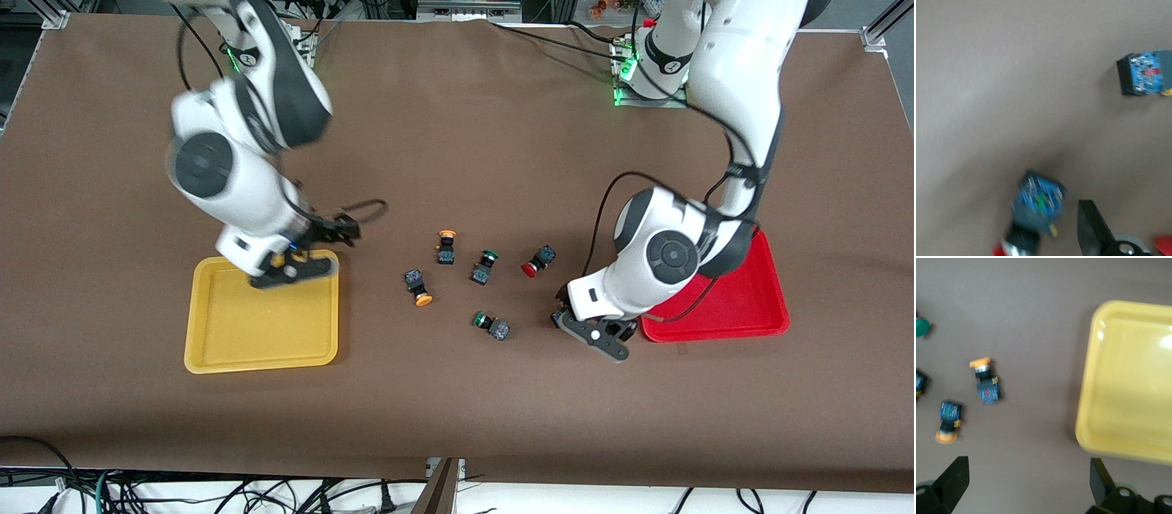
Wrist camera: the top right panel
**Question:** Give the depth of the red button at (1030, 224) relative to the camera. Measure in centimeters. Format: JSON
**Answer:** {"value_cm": 23.6}

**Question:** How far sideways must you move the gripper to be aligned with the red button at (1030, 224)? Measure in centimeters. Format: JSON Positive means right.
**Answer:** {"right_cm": 2.6}

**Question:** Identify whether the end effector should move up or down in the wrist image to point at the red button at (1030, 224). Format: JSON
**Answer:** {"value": "down"}

